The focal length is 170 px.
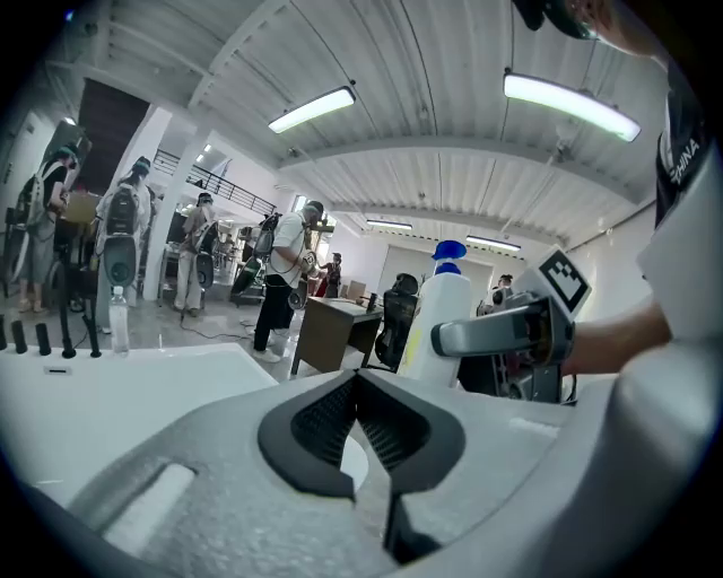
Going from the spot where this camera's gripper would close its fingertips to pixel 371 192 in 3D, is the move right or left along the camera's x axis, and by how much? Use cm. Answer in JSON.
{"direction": "right", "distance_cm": 22.5}

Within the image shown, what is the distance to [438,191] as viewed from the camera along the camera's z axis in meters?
2.540

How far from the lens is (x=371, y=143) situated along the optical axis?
71.56 inches

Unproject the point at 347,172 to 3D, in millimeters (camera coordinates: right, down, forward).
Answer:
(-222, -2066, 2712)

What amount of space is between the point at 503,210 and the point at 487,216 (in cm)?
37.3

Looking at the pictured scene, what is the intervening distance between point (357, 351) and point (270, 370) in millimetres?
1061

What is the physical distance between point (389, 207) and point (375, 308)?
2.781 m

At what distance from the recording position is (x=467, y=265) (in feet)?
14.093

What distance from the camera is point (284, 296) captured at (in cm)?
149.2

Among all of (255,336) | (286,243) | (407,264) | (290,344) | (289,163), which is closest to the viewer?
(286,243)

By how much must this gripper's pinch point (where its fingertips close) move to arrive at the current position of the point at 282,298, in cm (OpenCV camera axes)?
(-71.5, 5.2, 138.0)

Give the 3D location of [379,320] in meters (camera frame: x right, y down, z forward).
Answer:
(0.211, 0.363, 1.844)

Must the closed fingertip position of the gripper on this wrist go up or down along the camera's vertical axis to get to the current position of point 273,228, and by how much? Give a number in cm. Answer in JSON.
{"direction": "up", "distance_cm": 56.3}

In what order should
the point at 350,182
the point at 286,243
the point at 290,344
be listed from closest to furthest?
1. the point at 286,243
2. the point at 290,344
3. the point at 350,182

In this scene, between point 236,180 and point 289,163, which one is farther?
point 236,180

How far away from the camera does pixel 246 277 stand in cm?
134.1

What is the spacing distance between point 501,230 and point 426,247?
2.039 metres

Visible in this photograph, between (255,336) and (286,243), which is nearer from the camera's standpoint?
(286,243)

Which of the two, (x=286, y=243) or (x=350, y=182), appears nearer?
(x=286, y=243)

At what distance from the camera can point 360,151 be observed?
1881mm

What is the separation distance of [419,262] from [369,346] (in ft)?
10.957

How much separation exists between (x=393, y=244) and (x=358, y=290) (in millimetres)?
1704

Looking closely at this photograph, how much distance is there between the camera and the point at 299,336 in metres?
1.417

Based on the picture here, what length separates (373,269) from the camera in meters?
4.910

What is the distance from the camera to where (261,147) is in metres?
2.223

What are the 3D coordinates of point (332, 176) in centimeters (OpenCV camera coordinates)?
(-52.5, -215.1, 295.2)

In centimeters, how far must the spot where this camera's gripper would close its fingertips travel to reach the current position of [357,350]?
201.5
